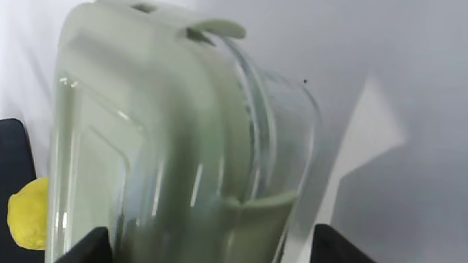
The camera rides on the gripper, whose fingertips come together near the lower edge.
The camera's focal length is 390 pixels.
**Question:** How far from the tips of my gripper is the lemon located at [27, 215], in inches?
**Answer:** 7 in

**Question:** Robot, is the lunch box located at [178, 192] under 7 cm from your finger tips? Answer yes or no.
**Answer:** yes

